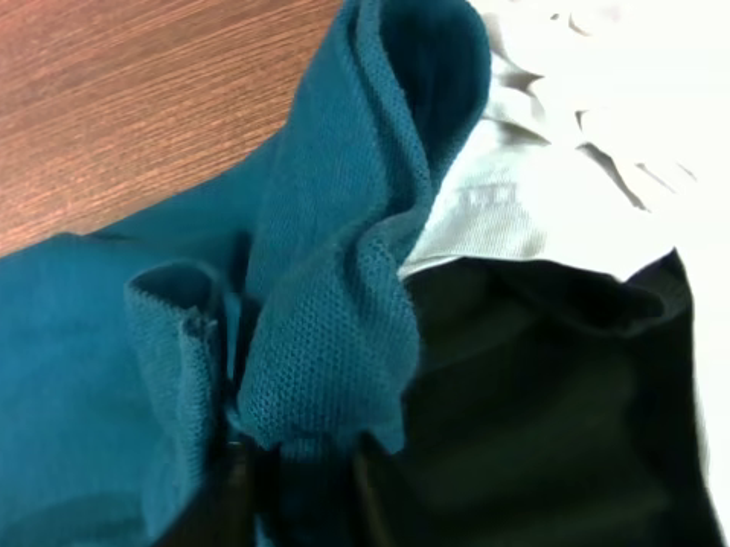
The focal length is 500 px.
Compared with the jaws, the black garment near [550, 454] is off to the right.
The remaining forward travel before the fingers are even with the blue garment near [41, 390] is 3.8 inches.
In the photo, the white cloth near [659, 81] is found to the right of the gripper.
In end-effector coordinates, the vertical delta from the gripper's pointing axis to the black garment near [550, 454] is 1.6 inches down.
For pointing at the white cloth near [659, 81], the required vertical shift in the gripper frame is up.
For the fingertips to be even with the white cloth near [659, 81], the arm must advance 3.3 inches.
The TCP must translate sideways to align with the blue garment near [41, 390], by 4.6 inches left.
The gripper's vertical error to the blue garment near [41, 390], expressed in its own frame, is 2.4 inches down.
